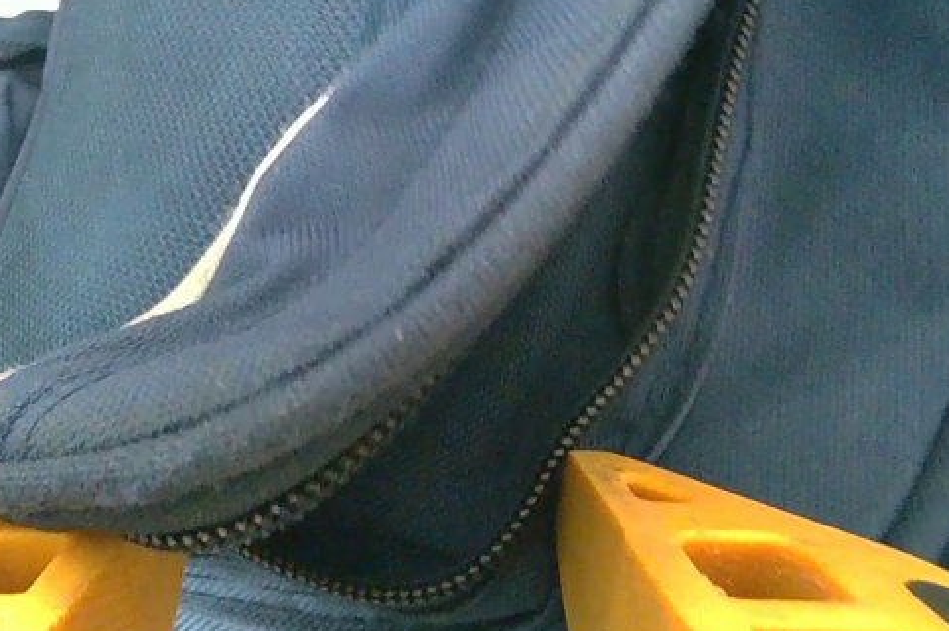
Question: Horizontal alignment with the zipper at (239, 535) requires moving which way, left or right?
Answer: Left, that's it.

